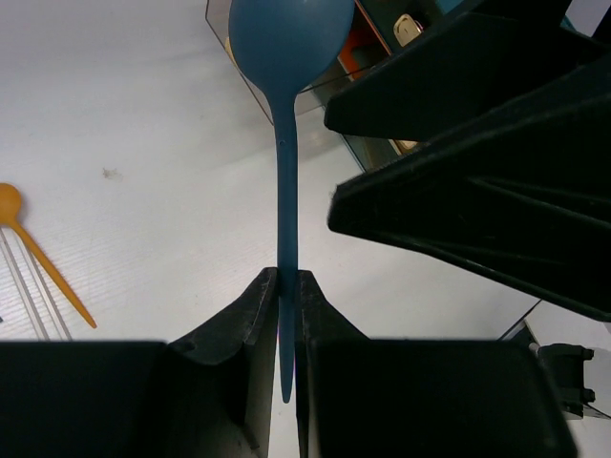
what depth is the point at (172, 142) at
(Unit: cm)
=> 46.5
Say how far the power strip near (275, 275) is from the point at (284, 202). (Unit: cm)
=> Not in frame.
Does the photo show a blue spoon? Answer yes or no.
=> Yes.
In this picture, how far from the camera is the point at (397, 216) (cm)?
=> 9.3
